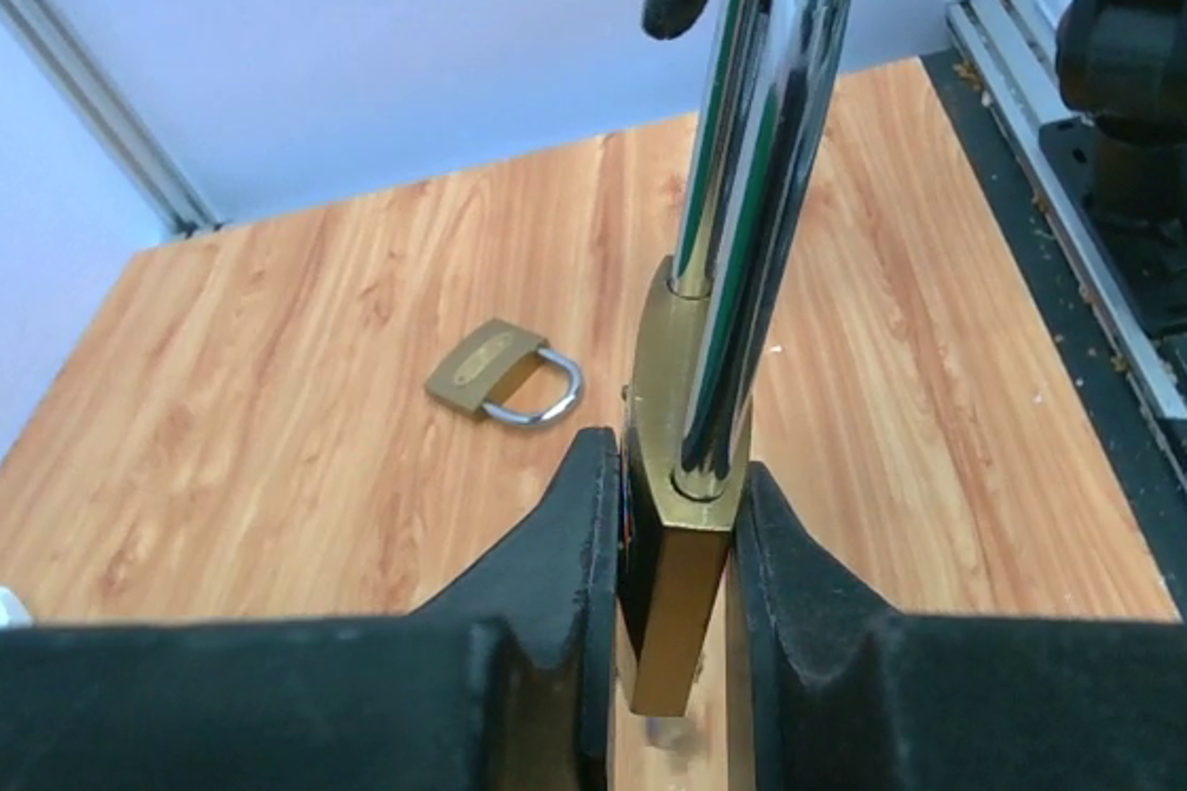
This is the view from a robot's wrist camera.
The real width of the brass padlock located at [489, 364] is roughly 2.3 in.
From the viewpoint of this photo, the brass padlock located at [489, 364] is 22.1 in away.
